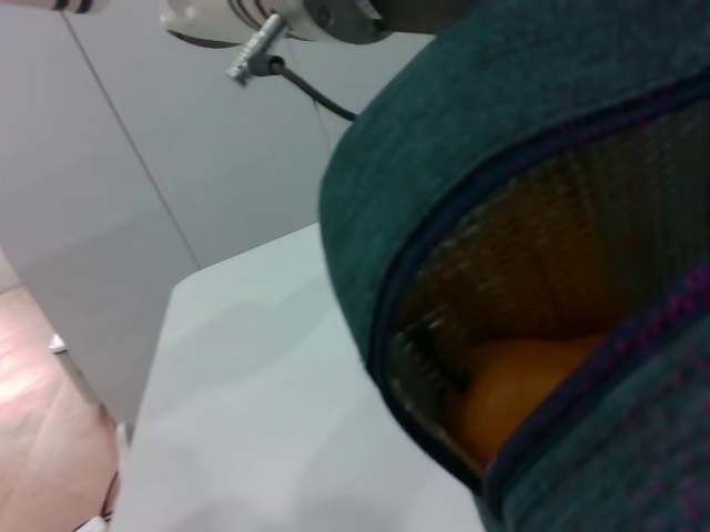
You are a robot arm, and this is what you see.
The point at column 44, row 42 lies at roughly 119.3 cm from the camera.
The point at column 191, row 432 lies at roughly 41.5 cm from the camera.
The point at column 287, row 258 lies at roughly 59.7 cm from the camera.
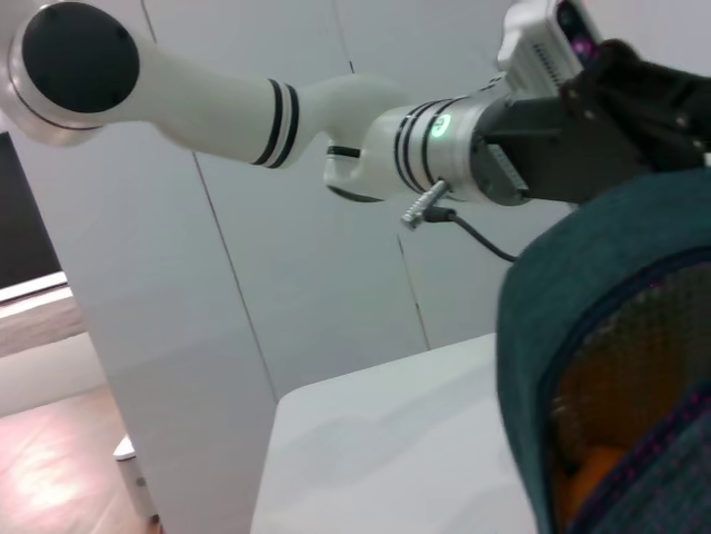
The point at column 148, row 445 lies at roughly 154.9 cm from the camera.
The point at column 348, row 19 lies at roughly 128.8 cm from the camera.
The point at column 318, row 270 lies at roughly 141.0 cm from the camera.
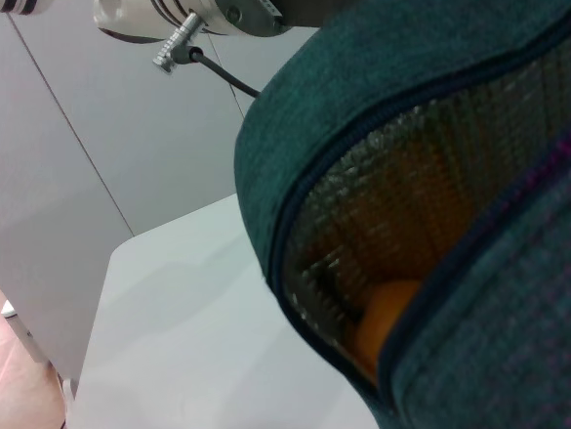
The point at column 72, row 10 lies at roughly 119.5 cm from the camera.
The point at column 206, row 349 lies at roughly 41.7 cm from the camera.
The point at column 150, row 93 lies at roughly 127.2 cm from the camera.
